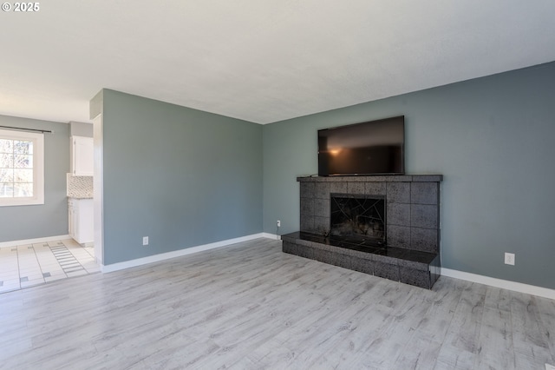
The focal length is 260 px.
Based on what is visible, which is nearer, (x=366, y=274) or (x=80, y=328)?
(x=80, y=328)

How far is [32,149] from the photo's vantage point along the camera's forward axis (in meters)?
5.22

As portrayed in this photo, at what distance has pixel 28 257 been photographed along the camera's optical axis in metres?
4.16

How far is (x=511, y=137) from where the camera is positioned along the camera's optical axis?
294 centimetres

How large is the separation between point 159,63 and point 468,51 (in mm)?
3054

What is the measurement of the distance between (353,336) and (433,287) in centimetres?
148

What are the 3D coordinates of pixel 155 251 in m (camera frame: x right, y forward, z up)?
(-1.84, 3.96, -1.00)

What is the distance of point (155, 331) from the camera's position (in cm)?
213

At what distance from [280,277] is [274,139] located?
2988mm

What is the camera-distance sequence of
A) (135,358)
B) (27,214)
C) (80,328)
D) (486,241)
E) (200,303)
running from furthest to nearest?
(27,214)
(486,241)
(200,303)
(80,328)
(135,358)

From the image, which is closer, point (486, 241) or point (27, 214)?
point (486, 241)

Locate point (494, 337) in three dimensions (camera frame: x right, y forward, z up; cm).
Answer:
(169, 204, -118)

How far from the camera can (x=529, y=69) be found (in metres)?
2.83

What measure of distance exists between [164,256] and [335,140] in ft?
10.8

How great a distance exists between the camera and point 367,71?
2939mm

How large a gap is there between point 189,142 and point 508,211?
4.43 m

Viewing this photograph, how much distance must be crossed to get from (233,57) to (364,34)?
1.23 m

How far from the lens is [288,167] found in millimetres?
5188

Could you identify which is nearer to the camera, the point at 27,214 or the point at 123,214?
the point at 123,214

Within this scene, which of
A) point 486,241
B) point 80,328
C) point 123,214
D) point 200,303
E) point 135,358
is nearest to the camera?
point 135,358

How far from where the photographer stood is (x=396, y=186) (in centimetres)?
367

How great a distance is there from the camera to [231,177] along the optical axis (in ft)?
16.5

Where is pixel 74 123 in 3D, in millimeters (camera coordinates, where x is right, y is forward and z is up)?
(-4169, 5363, 1253)
